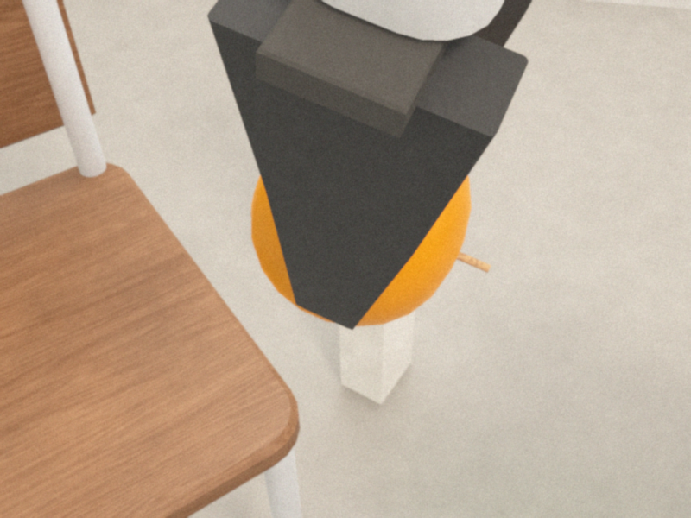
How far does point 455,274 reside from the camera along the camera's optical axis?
1344mm

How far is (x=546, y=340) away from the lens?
124.3cm

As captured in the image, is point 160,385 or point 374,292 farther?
point 160,385

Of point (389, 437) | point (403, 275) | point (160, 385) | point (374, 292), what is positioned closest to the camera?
point (374, 292)

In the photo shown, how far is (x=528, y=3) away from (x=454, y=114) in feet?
0.334

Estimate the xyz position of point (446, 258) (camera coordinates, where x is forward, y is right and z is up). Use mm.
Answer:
(218, 28, 0)

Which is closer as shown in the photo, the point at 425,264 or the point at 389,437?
the point at 425,264

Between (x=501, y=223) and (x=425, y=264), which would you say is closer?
(x=425, y=264)

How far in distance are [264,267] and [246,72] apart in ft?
0.360

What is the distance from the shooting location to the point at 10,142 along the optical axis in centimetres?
76.0

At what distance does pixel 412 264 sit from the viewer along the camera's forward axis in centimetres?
20.9

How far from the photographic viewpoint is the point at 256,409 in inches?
24.58

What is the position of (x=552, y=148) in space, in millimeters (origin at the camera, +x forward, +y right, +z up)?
(1577, 417, 224)

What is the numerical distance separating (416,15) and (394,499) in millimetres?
1025

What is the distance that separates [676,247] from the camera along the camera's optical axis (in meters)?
1.381

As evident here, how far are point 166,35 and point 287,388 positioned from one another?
4.794 feet

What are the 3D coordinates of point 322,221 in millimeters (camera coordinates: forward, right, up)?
(164, -5, 8)

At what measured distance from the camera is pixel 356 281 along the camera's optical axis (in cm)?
18.3

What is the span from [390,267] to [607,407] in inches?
42.51

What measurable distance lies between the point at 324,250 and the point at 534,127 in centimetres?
152.7

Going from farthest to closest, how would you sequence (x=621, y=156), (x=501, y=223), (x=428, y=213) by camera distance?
(x=621, y=156) > (x=501, y=223) > (x=428, y=213)

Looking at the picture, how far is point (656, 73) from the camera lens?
1.754 metres

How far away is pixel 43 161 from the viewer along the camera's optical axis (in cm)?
156.8
